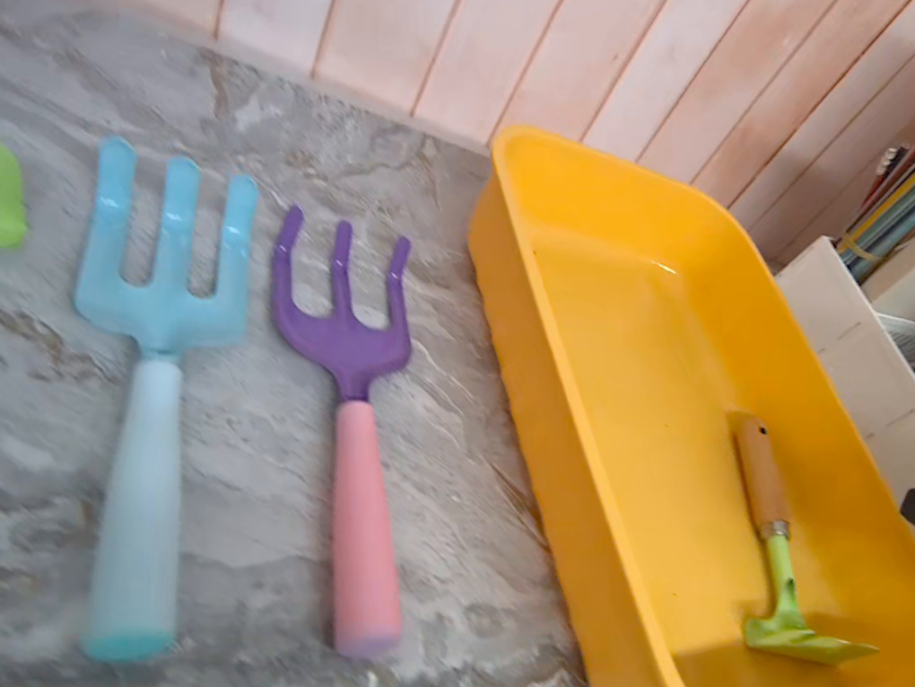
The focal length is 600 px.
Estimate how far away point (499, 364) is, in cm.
36.2
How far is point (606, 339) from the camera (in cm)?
41.3
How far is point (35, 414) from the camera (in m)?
0.22
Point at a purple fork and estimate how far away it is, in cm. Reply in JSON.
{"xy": [361, 353], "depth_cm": 30.6}
